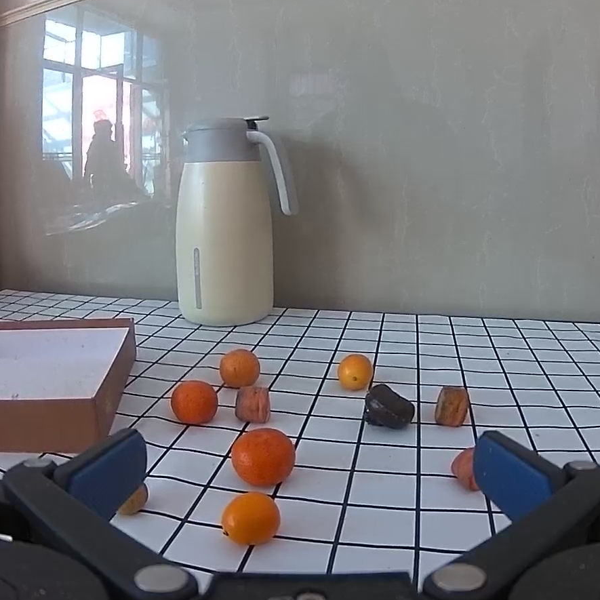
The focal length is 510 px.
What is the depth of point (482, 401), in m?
0.455
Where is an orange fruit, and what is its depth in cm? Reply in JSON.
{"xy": [262, 455], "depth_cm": 32.1}
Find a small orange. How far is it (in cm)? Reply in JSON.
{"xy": [194, 400], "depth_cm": 40.6}
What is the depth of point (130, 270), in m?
0.830
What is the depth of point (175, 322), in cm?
68.6
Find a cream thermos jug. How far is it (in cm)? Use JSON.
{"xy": [224, 207], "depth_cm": 62.9}
